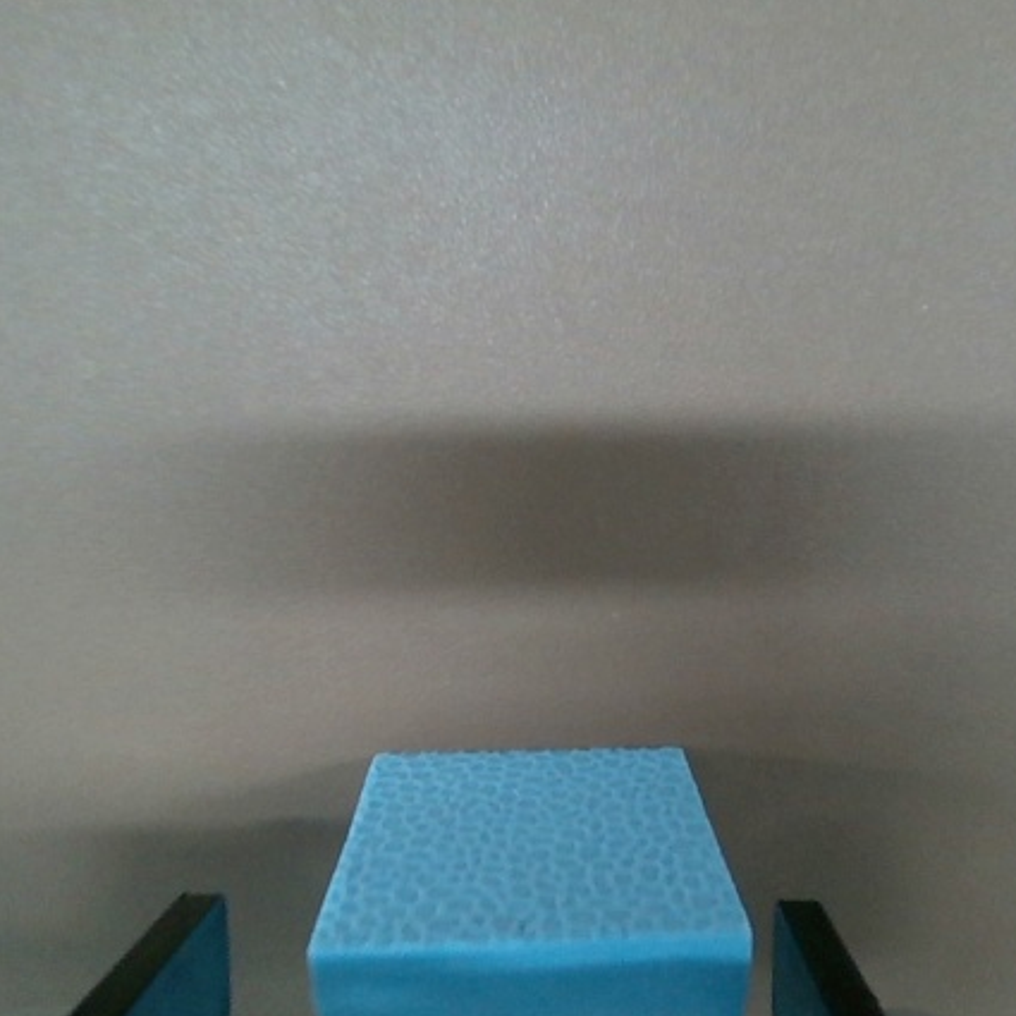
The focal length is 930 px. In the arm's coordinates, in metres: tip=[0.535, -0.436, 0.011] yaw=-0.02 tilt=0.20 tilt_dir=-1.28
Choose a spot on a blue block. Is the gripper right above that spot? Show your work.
Blue block: pixel (531, 943)
Spot straight below the gripper: (503, 917)
Gap right in the image: about 0.005 m
Gap up in the image: about 0.021 m, after correcting for the viewing angle (in raw pixels, the point is below the landing spot)
Image right, in the arm's axes = (cos(yaw), sin(yaw)) = (cos(-0.02), sin(-0.02)) = (1.000, -0.020)
Image up, in the arm's axes = (-sin(yaw), cos(yaw)) = (0.020, 1.000)
Move = gap right * image right + gap up * image up = 0.005 * (1.000, -0.020) + 0.021 * (0.020, 1.000) = (0.005, 0.021) m
Target = tip + move = (0.535, -0.436) + (0.005, 0.021) = (0.540, -0.415) m
Length of the move = sqrt(0.005^2 + 0.021^2) = 0.022 m
Lined up (within 0.02 m)? 0.022 >= 0.02, so no
